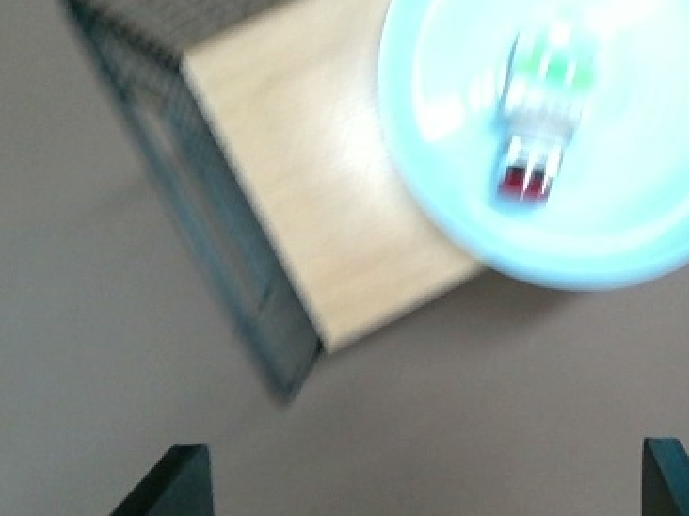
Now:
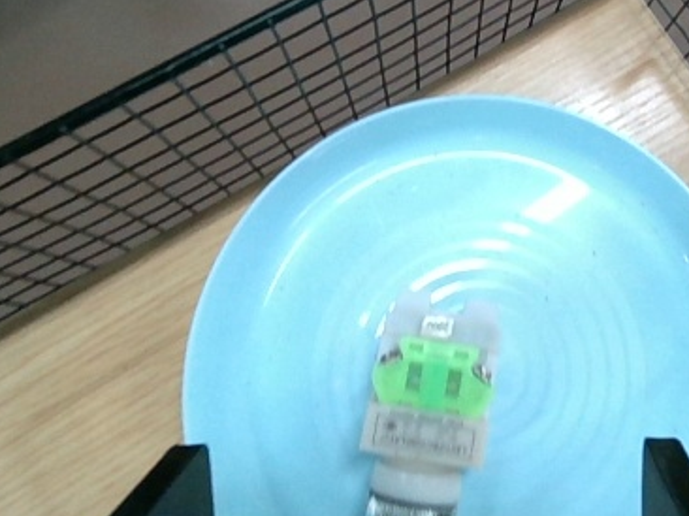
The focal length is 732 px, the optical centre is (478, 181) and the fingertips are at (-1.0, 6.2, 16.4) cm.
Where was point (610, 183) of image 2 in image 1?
out of view
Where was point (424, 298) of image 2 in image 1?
[548, 18]
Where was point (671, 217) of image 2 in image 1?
out of view
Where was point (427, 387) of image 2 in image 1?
[550, 77]
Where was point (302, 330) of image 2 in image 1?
[456, 37]
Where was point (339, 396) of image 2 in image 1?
[486, 80]
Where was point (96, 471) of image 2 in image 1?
[312, 121]
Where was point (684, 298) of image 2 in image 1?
out of view
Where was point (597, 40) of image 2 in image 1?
out of view
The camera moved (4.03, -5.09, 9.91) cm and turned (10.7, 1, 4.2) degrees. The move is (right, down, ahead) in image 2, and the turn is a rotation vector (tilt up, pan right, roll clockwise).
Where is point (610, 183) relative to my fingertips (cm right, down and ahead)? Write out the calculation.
In image 1: out of view, so can't triangulate
Depth ≈ 26.1 cm
Right of the camera = (x − centre x) × depth ÷ focal length = (610 − 478) × 26.1 ÷ 732 = 4.7 cm
Down from the camera = (y − centre y) × depth ÷ focal length = (183 − 181) × 26.1 ÷ 732 = 0.1 cm
Offset = (right, down, depth) − fingertips = (4.7, 0.1, 26.1) − (-1.0, 6.2, 16.4) = (5.7, -6.1, 9.7) cm
Between the fingers? no
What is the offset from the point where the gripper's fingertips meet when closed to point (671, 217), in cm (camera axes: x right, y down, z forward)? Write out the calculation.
In image 1: out of view, so can't triangulate
Depth ≈ 25.5 cm
Right of the camera = (x − centre x) × depth ÷ focal length = (671 − 478) × 25.5 ÷ 732 = 6.7 cm
Down from the camera = (y − centre y) × depth ÷ focal length = (217 − 181) × 25.5 ÷ 732 = 1.3 cm
Offset = (right, down, depth) − fingertips = (6.7, 1.3, 25.5) − (-1.0, 6.2, 16.4) = (7.7, -4.9, 9.1) cm
Between the fingers? no
